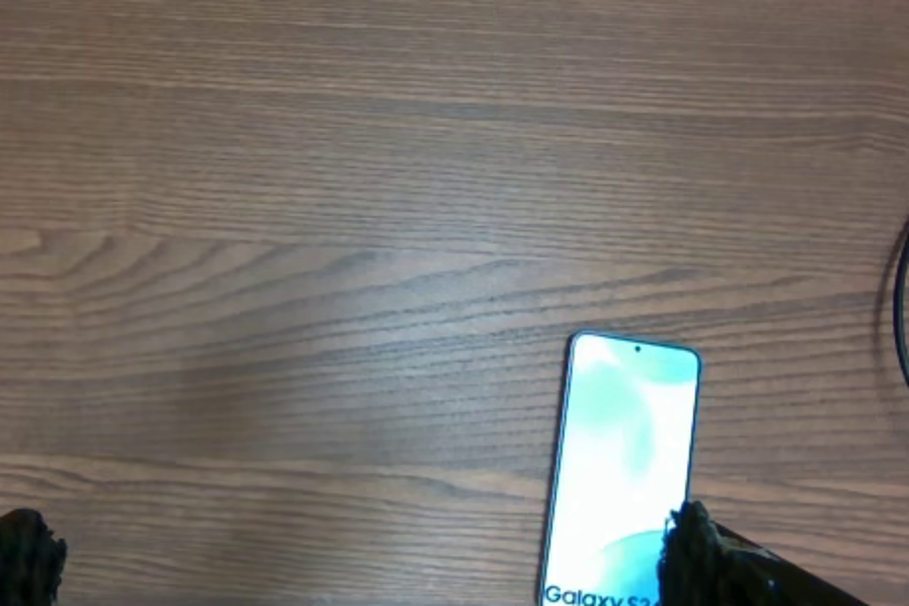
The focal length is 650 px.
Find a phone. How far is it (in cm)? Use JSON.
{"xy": [632, 379], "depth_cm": 36.0}
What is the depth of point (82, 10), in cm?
37.2
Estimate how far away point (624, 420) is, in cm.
35.7
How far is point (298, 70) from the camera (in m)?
0.375
